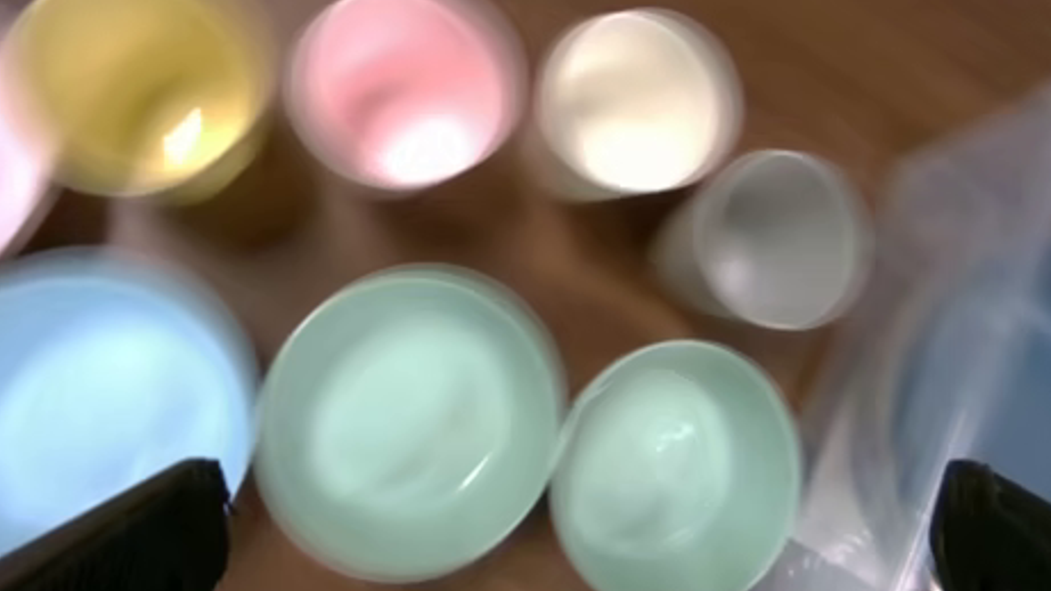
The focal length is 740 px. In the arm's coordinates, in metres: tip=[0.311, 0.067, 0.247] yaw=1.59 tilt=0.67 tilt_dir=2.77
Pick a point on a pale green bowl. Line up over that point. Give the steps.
Pale green bowl: at (413, 384)
Where the gripper would land: (417, 391)
Gap right in the image ≈ -0.002 m
Gap up in the image ≈ 0.003 m
Image right, in the arm's axes = (cos(yaw), sin(yaw)) = (cos(1.59), sin(1.59)) = (-0.019, 1.000)
Image up, in the arm's axes = (-sin(yaw), cos(yaw)) = (-1.000, -0.019)
Move = gap right × image right + gap up × image up = -0.002 × (-0.019, 1.000) + 0.003 × (-1.000, -0.019) = (-0.003, -0.002) m
Target = tip + move = (0.311, 0.067) + (-0.003, -0.002) = (0.308, 0.065) m
Distance to move = √((-0.003)² + (-0.002)²) = 0.004 m
Lined up before the move (within 0.02 m)? 0.004 < 0.02, so yes
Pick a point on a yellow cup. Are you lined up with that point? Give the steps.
Yellow cup: at (140, 58)
Where the gripper would land: (417, 391)
Gap right in the image ≈ -0.120 m
Gap up in the image ≈ 0.135 m
Image right, in the arm's axes = (cos(yaw), sin(yaw)) = (cos(1.59), sin(1.59)) = (-0.019, 1.000)
Image up, in the arm's axes = (-sin(yaw), cos(yaw)) = (-1.000, -0.019)
Move = gap right × image right + gap up × image up = -0.120 × (-0.019, 1.000) + 0.135 × (-1.000, -0.019) = (-0.133, -0.123) m
Target = tip + move = (0.311, 0.067) + (-0.133, -0.123) = (0.178, -0.056) m
Distance to move = √((-0.133)² + (-0.123)²) = 0.181 m
Lined up (within 0.02 m)? 0.181 ≥ 0.02, so no
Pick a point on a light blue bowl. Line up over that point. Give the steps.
Light blue bowl: at (74, 379)
Where the gripper would land: (417, 391)
Gap right in the image ≈ -0.140 m
Gap up in the image ≈ 0.005 m
Image right, in the arm's axes = (cos(yaw), sin(yaw)) = (cos(1.59), sin(1.59)) = (-0.019, 1.000)
Image up, in the arm's axes = (-sin(yaw), cos(yaw)) = (-1.000, -0.019)
Move = gap right × image right + gap up × image up = -0.140 × (-0.019, 1.000) + 0.005 × (-1.000, -0.019) = (-0.002, -0.140) m
Target = tip + move = (0.311, 0.067) + (-0.002, -0.140) = (0.309, -0.073) m
Distance to move = √((-0.002)² + (-0.140)²) = 0.140 m
Lined up before the move (within 0.02 m)? 0.140 ≥ 0.02, so no
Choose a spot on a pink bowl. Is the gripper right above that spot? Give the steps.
Pink bowl: at (404, 65)
Where the gripper would land: (417, 391)
Gap right in the image ≈ -0.014 m
Gap up in the image ≈ 0.144 m
Image right, in the arm's axes = (cos(yaw), sin(yaw)) = (cos(1.59), sin(1.59)) = (-0.019, 1.000)
Image up, in the arm's axes = (-sin(yaw), cos(yaw)) = (-1.000, -0.019)
Move = gap right × image right + gap up × image up = -0.014 × (-0.019, 1.000) + 0.144 × (-1.000, -0.019) = (-0.144, -0.017) m
Target = tip + move = (0.311, 0.067) + (-0.144, -0.017) = (0.167, 0.050) m
Distance to move = √((-0.144)² + (-0.017)²) = 0.145 m
Lined up (within 0.02 m)? 0.145 ≥ 0.02, so no
